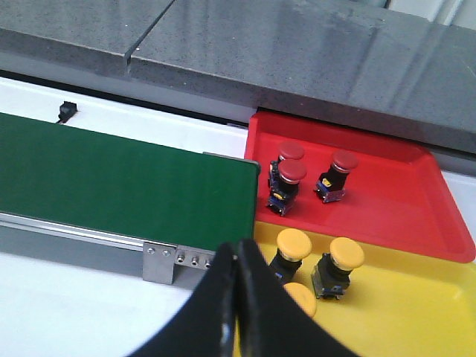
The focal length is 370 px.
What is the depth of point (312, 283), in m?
0.45
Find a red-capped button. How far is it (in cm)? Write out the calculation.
Location: (291, 150)
Opposite edges: (279, 149), (303, 151)
Span in pixels = √((303 − 279)² + (151 − 149)²) = 24 px
Real span ≈ 3.5 cm
Distance = focal length × real span ÷ span in pixels = 370 × 3.5 ÷ 24 = 54.0 cm
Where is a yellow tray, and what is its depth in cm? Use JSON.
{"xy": [409, 304], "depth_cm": 44.6}
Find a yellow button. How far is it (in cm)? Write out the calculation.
Location: (347, 256)
Opposite edges: (338, 237), (355, 268)
Span in pixels = √((355 − 338)² + (268 − 237)²) = 35 px
Real span ≈ 3.6 cm
Distance = focal length × real span ÷ span in pixels = 370 × 3.6 ÷ 35 = 38.1 cm
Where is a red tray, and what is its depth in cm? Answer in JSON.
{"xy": [397, 204], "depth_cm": 57.7}
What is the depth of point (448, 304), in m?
0.46
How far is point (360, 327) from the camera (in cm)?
41.4
